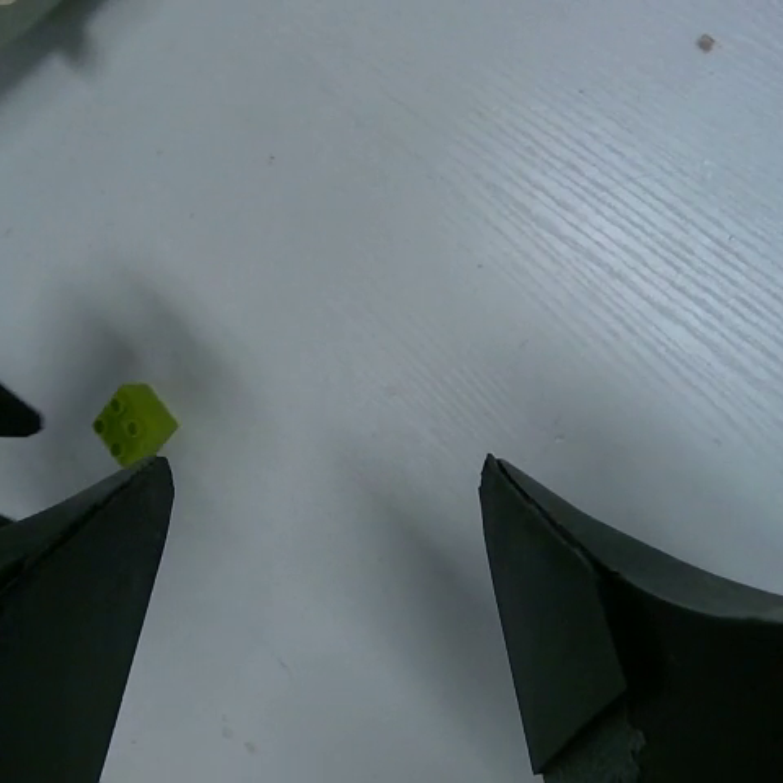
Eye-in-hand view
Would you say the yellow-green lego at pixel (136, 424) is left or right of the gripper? Left.
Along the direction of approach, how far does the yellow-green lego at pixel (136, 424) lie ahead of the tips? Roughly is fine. 5 inches.
